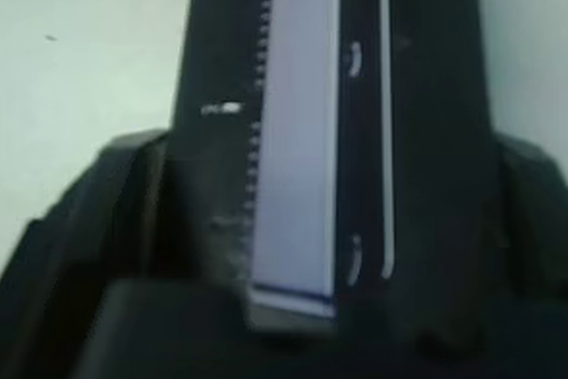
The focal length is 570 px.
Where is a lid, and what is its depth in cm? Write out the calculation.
Position in the image: (317, 51)
Edge pixels: (176, 99), (483, 84)
Size in pixels = √((483 − 176)² + (99 − 84)²) = 307 px
True size ≈ 5.5 cm
Depth = focal length × true size ÷ size in pixels = 570 × 5.5 ÷ 307 = 10.2 cm
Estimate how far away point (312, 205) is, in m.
0.093
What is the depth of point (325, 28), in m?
0.106
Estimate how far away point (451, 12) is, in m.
0.103
